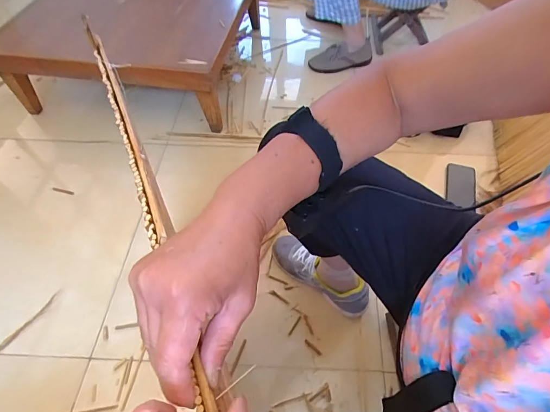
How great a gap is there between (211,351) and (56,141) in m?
1.167

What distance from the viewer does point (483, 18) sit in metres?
0.259

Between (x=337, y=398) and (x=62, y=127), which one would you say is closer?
(x=337, y=398)

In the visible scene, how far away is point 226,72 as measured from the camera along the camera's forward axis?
124.1 cm

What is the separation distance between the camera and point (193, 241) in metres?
0.237

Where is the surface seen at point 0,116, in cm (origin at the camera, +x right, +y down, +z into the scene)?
(-89.1, -29.7, 119.6)

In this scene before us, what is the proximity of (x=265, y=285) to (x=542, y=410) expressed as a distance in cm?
61.9

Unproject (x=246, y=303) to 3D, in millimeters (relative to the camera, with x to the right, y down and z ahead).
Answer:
(-18, 64, 245)

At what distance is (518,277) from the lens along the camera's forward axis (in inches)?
9.71

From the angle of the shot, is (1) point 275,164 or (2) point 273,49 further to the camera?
(2) point 273,49

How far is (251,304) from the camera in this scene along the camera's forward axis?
0.815 feet

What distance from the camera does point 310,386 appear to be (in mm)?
715

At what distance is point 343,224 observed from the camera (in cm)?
46.0

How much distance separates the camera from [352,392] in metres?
0.705

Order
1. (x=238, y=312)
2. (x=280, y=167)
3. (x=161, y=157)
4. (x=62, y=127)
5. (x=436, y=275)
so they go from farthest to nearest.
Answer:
(x=62, y=127)
(x=161, y=157)
(x=436, y=275)
(x=280, y=167)
(x=238, y=312)

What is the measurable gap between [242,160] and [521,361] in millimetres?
903

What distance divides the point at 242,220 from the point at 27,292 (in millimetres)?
809

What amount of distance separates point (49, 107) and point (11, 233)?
44.2 cm

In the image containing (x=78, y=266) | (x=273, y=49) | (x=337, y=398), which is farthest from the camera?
(x=273, y=49)

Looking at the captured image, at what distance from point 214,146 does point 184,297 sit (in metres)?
0.896

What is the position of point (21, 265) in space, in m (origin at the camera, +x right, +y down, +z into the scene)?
(-0.591, 0.135, 0.885)

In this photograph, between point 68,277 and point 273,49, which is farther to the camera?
point 273,49

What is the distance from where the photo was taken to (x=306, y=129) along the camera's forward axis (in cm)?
29.0
